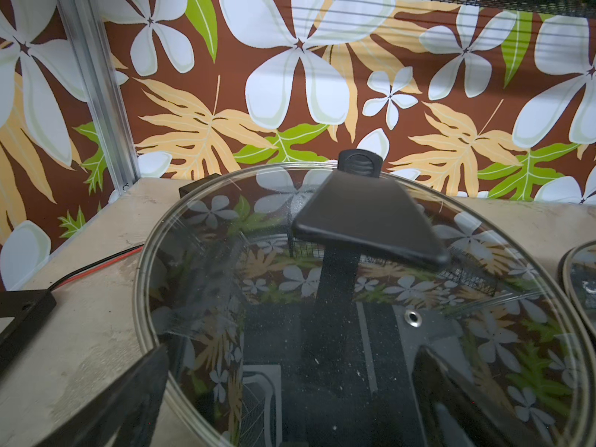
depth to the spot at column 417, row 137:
49 centimetres
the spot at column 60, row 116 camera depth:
35 centimetres
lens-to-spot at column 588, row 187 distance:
56 centimetres
